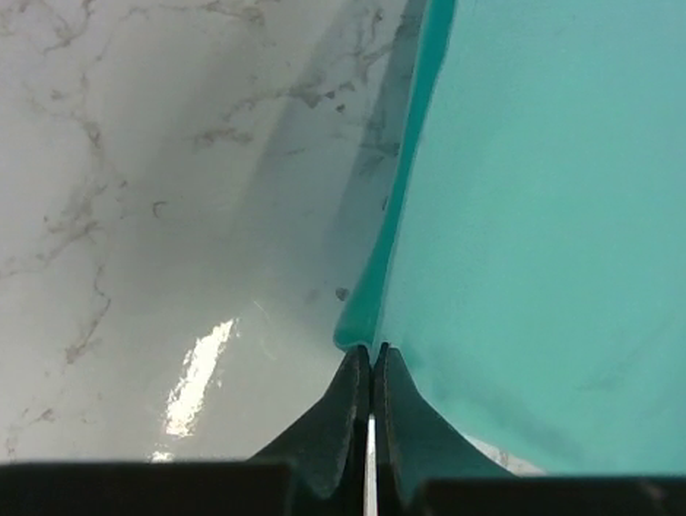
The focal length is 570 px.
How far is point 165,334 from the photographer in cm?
17.2

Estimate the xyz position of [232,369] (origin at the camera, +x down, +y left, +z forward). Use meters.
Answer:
(0.036, 0.035, 0.183)

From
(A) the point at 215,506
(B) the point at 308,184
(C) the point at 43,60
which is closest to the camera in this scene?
(A) the point at 215,506

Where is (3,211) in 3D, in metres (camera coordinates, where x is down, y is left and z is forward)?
(-0.012, 0.085, 0.149)

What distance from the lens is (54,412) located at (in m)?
0.164

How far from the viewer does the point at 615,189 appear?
9.02 inches

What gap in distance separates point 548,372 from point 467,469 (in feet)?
0.583

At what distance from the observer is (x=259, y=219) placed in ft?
0.582

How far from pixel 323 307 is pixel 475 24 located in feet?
0.351

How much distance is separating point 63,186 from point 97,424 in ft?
0.227

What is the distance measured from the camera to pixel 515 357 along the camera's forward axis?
227 mm

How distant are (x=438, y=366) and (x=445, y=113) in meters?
0.091

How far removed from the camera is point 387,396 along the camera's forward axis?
0.350 ft

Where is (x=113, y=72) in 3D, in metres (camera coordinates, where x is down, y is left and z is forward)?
(-0.047, 0.059, 0.153)

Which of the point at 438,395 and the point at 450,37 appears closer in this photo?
the point at 450,37

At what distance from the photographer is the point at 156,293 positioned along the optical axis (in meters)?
0.169

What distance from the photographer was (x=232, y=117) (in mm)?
168

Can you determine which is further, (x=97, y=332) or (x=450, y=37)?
(x=450, y=37)

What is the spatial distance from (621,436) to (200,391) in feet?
0.666

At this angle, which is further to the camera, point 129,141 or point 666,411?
point 666,411

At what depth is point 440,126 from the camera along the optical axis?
0.194 m

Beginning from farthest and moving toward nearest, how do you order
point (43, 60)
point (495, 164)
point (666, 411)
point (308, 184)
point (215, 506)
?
point (666, 411) > point (495, 164) > point (308, 184) > point (43, 60) > point (215, 506)

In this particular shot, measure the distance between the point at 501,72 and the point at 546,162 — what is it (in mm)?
38
